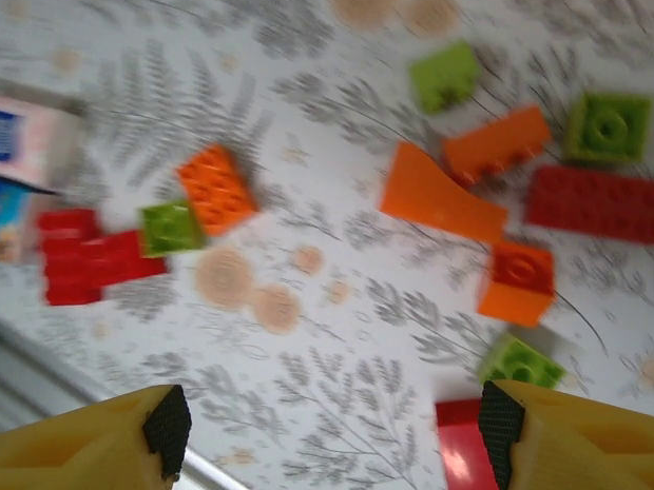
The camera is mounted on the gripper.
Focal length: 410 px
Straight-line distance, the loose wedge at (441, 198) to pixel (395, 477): 171 mm.
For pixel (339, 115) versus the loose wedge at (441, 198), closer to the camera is the loose wedge at (441, 198).
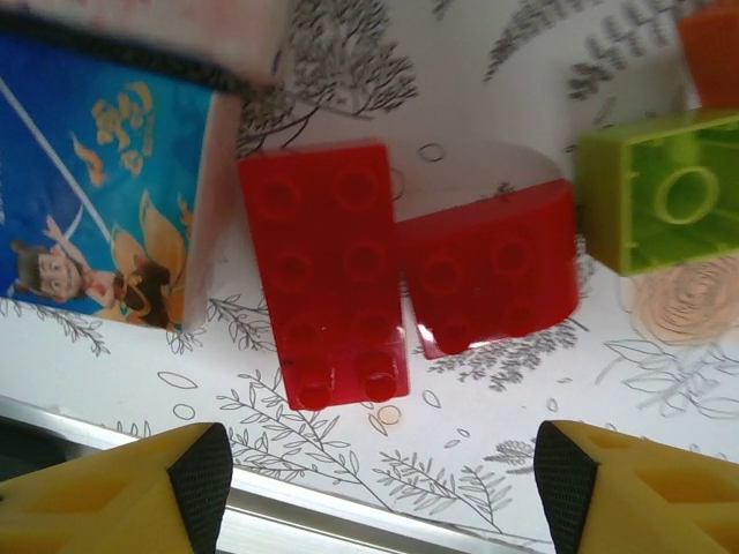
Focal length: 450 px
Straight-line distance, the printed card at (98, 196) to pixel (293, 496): 115 mm.
